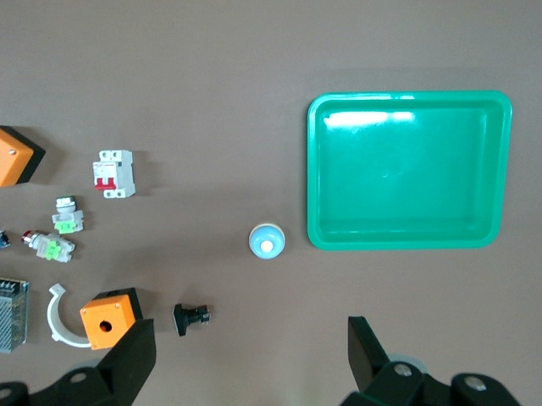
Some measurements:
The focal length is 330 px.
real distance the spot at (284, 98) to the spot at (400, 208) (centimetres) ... 28
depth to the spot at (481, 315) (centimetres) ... 62
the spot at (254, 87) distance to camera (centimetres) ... 55
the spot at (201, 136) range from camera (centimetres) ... 56
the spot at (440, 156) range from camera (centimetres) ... 56
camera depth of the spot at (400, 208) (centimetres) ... 58
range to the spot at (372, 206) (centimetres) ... 58
